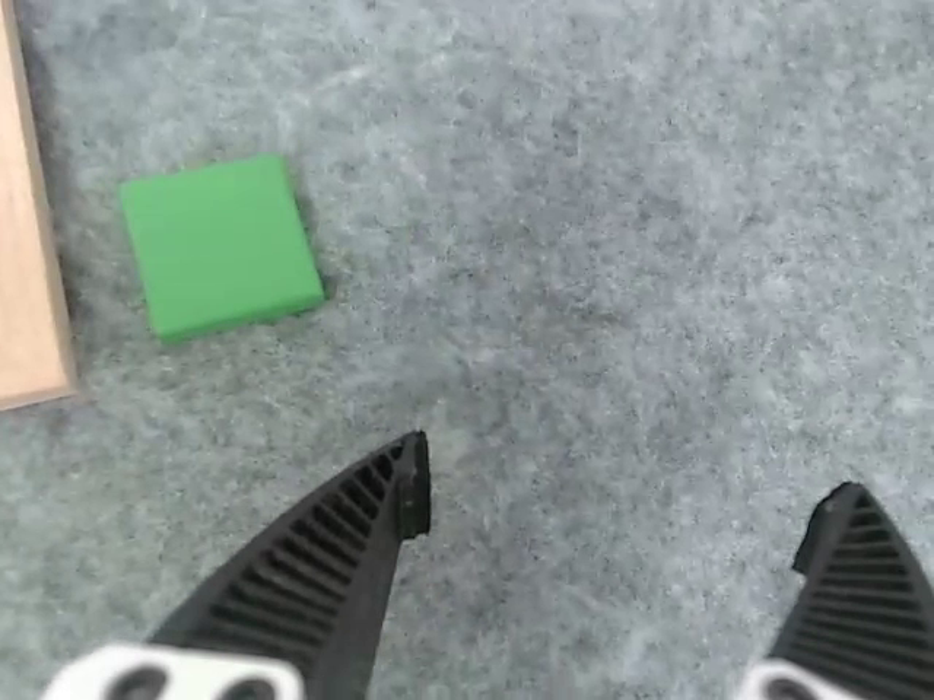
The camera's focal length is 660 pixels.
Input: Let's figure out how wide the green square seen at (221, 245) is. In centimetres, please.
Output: 3.5
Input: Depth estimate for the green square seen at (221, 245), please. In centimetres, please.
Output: 14.6
